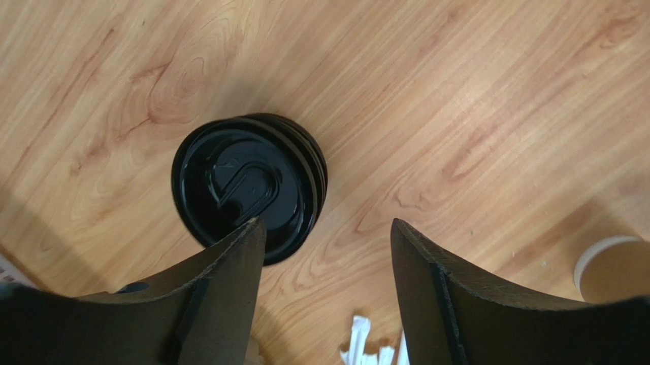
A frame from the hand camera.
To line up with the black lid @ (249, 170), the gripper must shift left.
The black lid @ (249, 170) appears at a camera distance of 212 mm.
